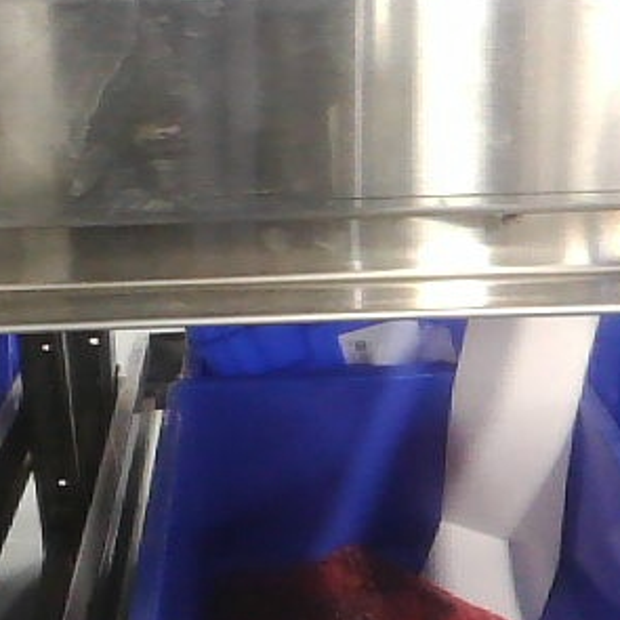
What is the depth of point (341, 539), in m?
0.922
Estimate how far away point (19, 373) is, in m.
1.246
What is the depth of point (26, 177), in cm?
27.4
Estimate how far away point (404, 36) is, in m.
0.269
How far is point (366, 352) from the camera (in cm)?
93.9
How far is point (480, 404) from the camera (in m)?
0.874
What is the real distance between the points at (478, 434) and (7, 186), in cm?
67.9
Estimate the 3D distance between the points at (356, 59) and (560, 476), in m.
0.667
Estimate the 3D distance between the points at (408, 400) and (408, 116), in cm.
64.5
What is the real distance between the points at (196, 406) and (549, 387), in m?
0.298
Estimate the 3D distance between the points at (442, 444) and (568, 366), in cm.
13.2
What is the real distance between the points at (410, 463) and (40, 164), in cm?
69.8
